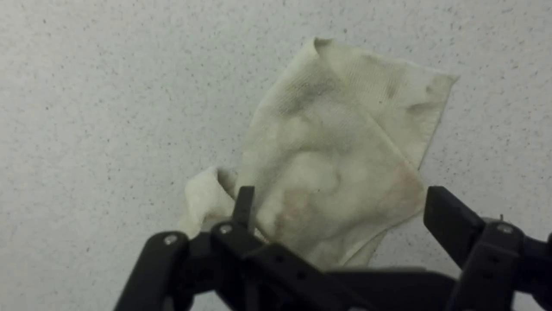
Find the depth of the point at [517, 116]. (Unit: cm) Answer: 23.5
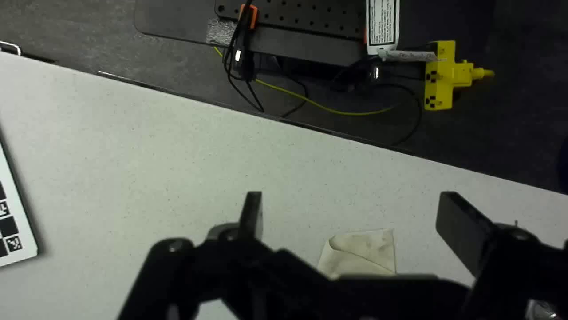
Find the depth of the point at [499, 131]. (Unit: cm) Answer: 133.6
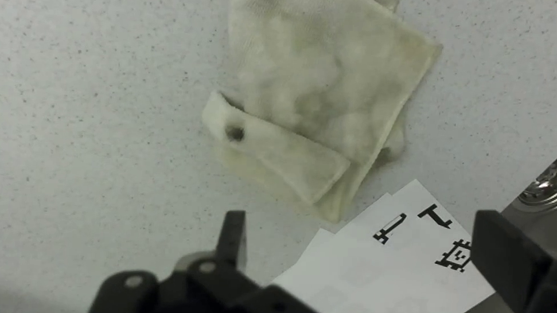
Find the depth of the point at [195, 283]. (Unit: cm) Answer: 10.8
